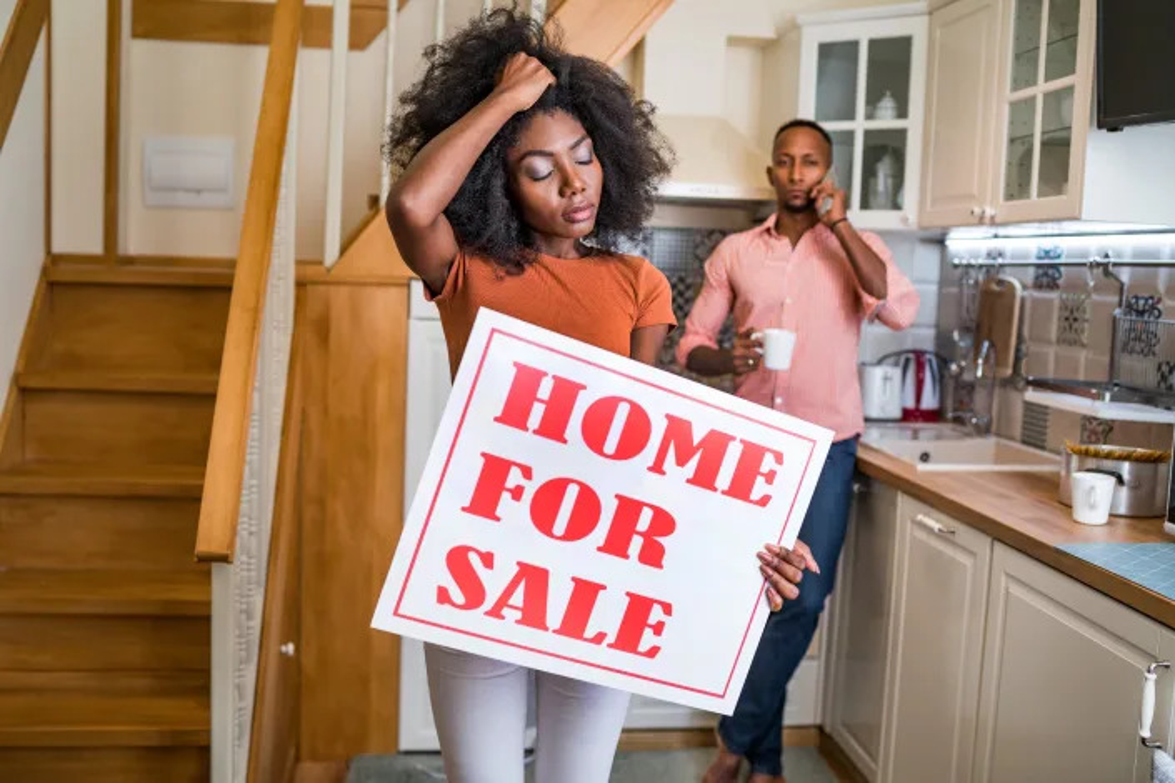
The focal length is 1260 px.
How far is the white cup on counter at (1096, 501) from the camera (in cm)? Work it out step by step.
Opposite edges: (1093, 471), (1093, 526)
Actual size ≈ 9.9 cm
Apparent size = 526 - 471 = 55 px
Distance from the camera = focal length × actual size / apparent size = 1260 × 9.9 / 55 = 226.8 cm
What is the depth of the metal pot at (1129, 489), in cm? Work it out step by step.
Opposite edges: (1060, 475), (1167, 485)
Actual size ≈ 20.4 cm
Apparent size = √((1167 - 1060)² + (485 - 475)²) = 107 px
Distance from the camera = focal length × actual size / apparent size = 1260 × 20.4 / 107 = 240.2 cm
